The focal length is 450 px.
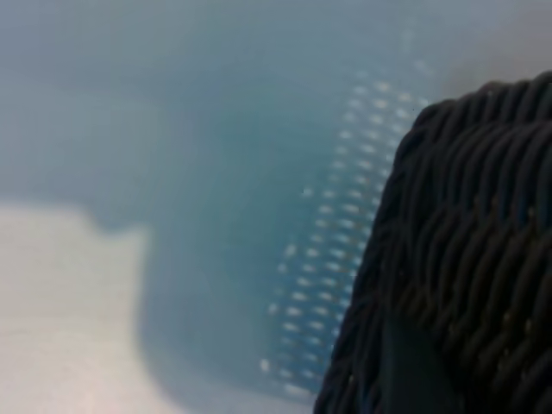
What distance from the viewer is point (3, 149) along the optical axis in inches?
4.87

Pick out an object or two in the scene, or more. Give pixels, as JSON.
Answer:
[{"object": "weave", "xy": [466, 216]}]
